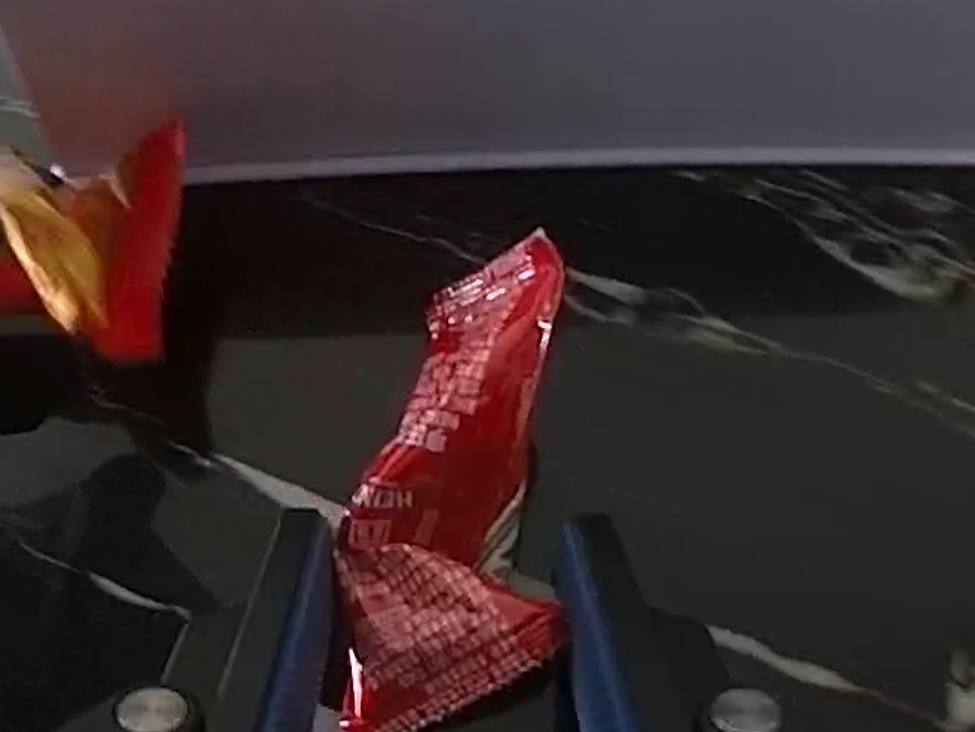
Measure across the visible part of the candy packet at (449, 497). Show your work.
Real span ≈ 6.0 cm
Endpoints: (449, 285), (449, 716)
Span in pixels = 716 − 285 = 431 px
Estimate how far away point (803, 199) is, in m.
0.169
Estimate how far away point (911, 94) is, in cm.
15.9
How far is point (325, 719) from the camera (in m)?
0.117
